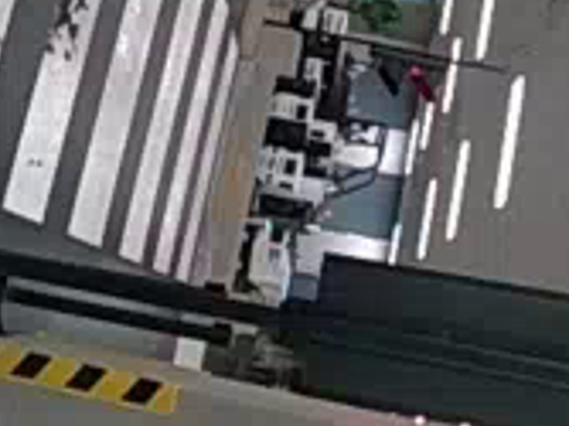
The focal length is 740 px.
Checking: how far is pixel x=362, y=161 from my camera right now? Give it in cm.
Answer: 1095.6 cm
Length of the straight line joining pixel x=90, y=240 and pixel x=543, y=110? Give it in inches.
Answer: 156.0 in
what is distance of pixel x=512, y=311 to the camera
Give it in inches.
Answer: 67.7 in
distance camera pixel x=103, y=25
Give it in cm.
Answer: 329.9 cm
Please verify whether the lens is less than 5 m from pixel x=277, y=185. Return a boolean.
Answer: false
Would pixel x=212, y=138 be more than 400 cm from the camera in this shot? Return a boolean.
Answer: true
